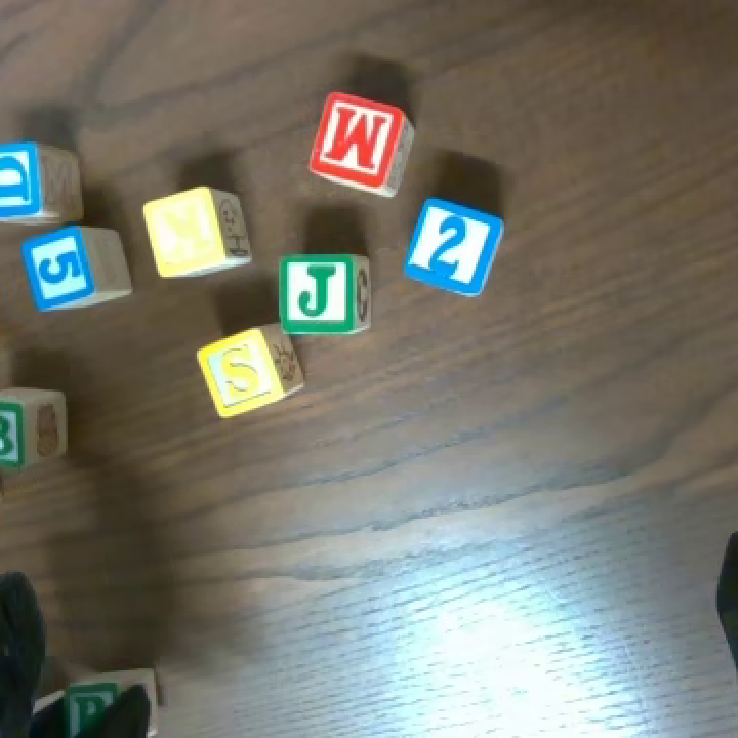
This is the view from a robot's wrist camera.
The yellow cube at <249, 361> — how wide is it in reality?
Something like 1.5 inches.

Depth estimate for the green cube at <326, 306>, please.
Roughly 10.1 inches.

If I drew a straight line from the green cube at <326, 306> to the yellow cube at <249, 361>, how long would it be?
Around 1.5 inches, point to point.

